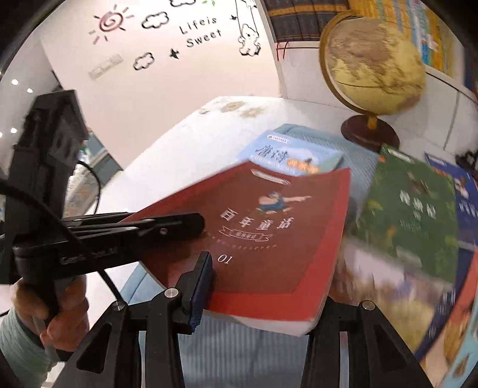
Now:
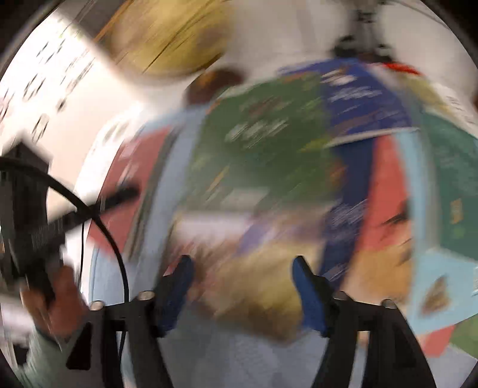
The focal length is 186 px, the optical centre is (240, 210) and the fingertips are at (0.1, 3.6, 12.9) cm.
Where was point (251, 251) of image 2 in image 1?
[399, 300]
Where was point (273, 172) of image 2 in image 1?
[426, 246]
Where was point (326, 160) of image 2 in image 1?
[452, 254]
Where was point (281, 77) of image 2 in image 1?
[431, 165]
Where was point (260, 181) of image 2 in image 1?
[417, 248]
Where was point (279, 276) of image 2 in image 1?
[408, 325]
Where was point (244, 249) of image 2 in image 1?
[396, 297]
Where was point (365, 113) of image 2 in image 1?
[472, 228]
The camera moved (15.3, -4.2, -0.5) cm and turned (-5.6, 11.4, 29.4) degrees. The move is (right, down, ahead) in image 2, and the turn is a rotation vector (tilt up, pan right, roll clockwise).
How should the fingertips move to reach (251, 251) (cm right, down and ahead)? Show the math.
In image 1: (399, 300)
Lens distortion: too large to triangulate
Depth by eye ≈ 16.1 cm
Right of the camera = (x - centre x) * depth / focal length = (251 - 240) * 16.1 / 186 = 1.0 cm
Down from the camera = (y - centre y) * depth / focal length = (251 - 210) * 16.1 / 186 = 3.5 cm
From the fingertips = (right, down, depth) - fingertips = (1.0, 3.5, 16.1) - (0.1, 3.6, 12.9) = (0.9, -0.1, 3.2) cm
Is that point where the fingertips would close? no
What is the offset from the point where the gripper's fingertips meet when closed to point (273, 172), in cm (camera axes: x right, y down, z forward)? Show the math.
In image 1: (426, 246)
Lens distortion: too large to triangulate
Depth by eye ≈ 16.9 cm
Right of the camera ≈ 3.2 cm
Down from the camera ≈ -3.6 cm
From the fingertips = (right, down, depth) - fingertips = (3.2, -3.6, 16.9) - (0.1, 3.6, 12.9) = (3.1, -7.2, 4.0) cm
Is that point where the fingertips would close? no
